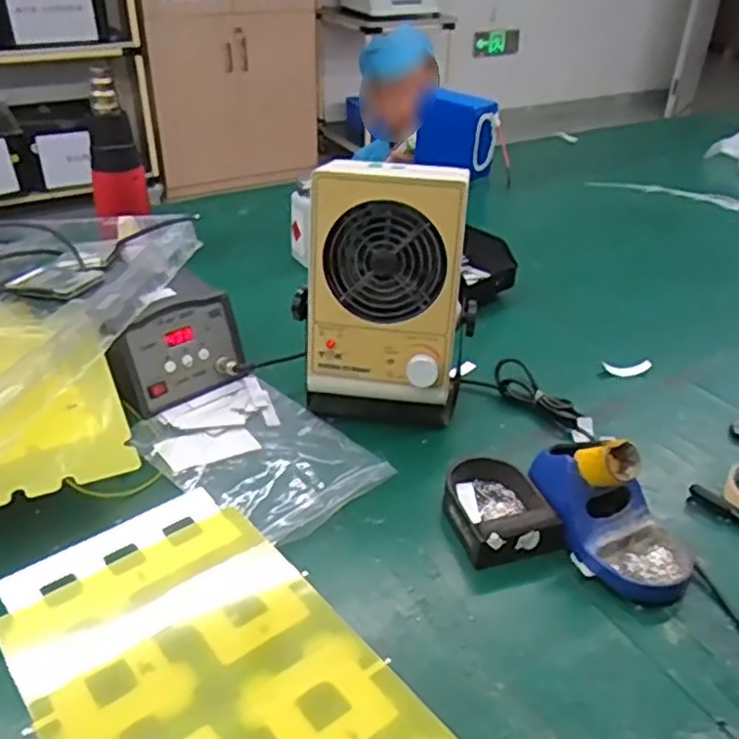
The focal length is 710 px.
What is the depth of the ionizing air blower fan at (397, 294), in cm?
69.5
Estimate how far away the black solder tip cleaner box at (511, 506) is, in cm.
61.3
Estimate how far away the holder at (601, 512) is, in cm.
58.0
